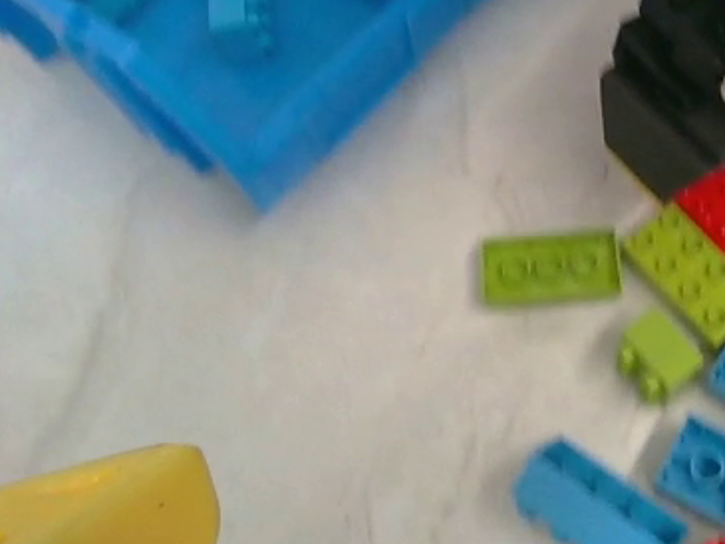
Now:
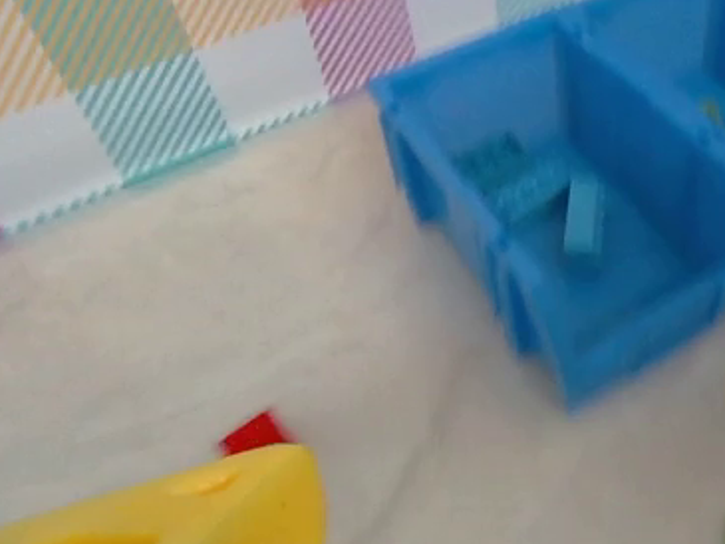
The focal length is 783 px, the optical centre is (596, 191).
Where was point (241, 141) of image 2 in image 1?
out of view
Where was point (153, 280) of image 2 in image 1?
out of view
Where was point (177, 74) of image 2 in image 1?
out of view
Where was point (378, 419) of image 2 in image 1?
[40, 296]
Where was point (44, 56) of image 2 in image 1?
out of view
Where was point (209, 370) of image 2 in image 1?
out of view
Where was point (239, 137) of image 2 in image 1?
out of view
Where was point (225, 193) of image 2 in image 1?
out of view
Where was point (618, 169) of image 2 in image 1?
out of view
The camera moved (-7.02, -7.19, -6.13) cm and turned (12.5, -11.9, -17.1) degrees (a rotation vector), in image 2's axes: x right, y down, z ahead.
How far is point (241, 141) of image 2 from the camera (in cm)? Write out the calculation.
In image 1: out of view, so can't triangulate
Depth ≈ 65.5 cm
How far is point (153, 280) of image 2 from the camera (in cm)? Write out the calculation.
In image 1: out of view, so can't triangulate
Depth ≈ 53.7 cm
